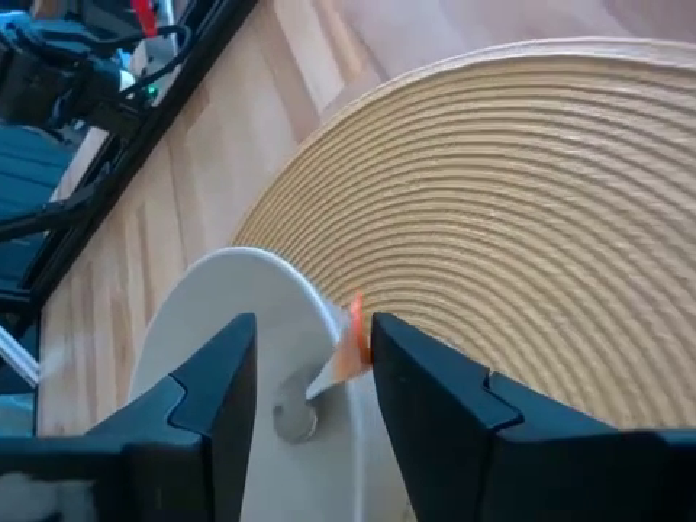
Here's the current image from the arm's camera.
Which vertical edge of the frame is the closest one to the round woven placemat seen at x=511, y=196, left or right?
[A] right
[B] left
[A] right
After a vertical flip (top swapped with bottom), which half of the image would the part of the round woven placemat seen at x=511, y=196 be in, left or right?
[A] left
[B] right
[B] right
